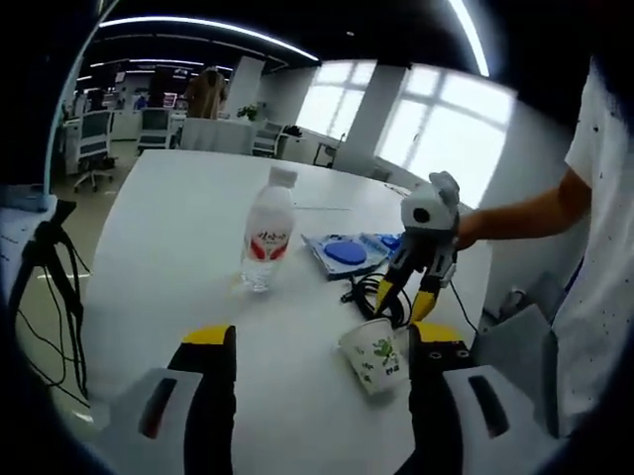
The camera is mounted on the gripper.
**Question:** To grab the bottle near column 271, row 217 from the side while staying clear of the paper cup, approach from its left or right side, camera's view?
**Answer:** left

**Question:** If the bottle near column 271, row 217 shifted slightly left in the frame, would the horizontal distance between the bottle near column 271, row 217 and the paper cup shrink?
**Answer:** no

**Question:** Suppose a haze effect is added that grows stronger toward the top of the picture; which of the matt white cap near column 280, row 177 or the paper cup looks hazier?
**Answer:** the matt white cap

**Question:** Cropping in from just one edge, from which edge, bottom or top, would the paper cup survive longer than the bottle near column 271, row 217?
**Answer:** top

